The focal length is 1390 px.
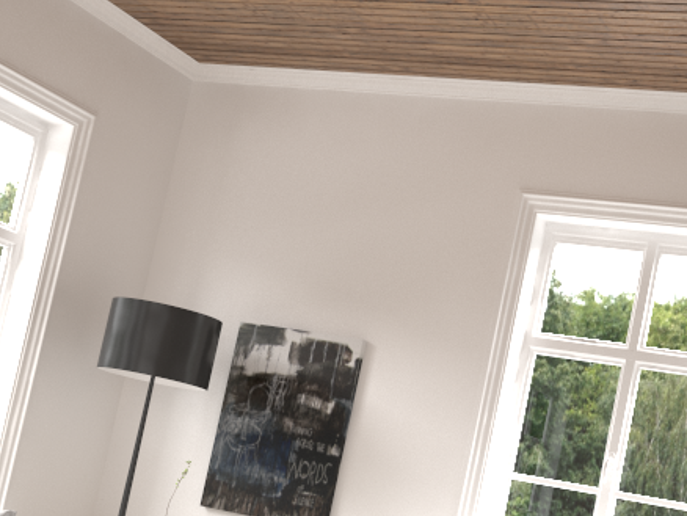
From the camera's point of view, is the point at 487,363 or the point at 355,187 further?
the point at 355,187

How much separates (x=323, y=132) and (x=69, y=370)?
167cm

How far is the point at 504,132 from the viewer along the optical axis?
6.48 m

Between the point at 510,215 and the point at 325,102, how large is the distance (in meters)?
1.19

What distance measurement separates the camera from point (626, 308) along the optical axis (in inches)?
244

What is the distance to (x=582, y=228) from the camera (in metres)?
6.38

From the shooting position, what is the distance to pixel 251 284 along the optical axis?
6923mm

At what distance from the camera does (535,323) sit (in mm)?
6362

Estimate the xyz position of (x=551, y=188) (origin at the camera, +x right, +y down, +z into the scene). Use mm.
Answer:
(941, -315, 6297)

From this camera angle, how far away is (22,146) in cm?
670

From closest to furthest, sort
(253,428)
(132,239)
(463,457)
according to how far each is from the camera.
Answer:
(463,457), (253,428), (132,239)

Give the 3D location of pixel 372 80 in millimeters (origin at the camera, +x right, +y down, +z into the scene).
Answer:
(147, -848, 6837)

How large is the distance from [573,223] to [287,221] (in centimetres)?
143

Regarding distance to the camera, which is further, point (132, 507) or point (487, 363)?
point (132, 507)

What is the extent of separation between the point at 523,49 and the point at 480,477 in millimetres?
1875

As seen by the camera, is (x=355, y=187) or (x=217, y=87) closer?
(x=355, y=187)

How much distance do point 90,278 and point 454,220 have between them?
1.77 m

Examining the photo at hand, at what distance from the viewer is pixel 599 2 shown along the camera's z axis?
5.31 meters

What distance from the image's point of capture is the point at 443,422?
625 centimetres

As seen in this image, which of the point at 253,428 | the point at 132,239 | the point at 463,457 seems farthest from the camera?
the point at 132,239

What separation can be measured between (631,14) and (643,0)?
16cm

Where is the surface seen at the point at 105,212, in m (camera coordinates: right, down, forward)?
(-1.13, -0.21, 6.91)

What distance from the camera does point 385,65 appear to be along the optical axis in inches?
262
